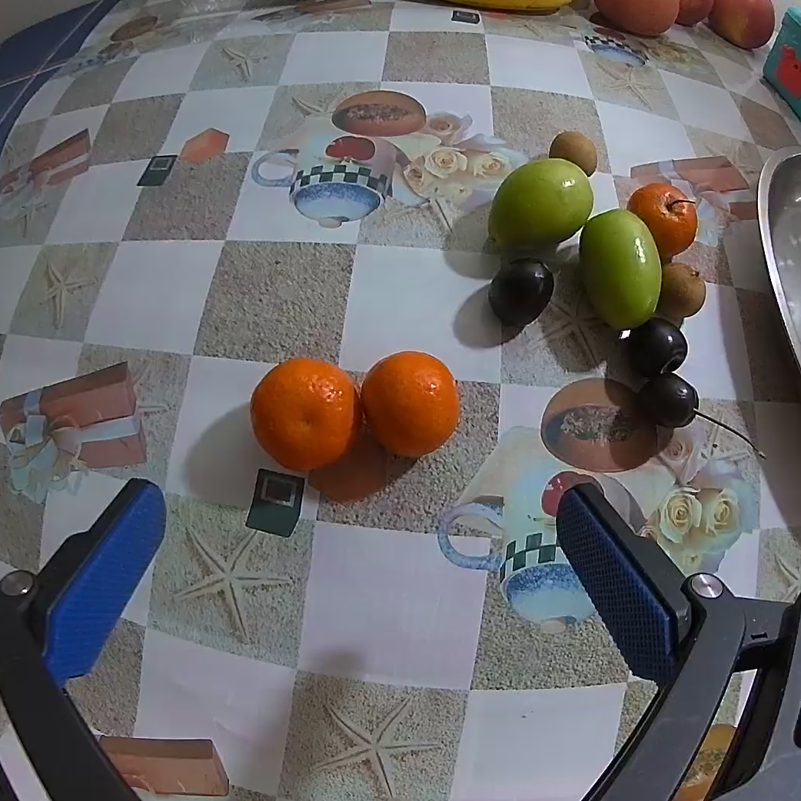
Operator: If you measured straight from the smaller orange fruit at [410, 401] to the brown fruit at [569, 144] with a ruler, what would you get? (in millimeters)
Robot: ~156 millimeters
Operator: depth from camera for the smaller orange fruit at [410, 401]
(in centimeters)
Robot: ~15.5 centimeters
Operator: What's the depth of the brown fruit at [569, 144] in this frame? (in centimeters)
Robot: ~20.4 centimeters
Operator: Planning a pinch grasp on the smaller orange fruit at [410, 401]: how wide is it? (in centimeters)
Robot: ~3.3 centimeters
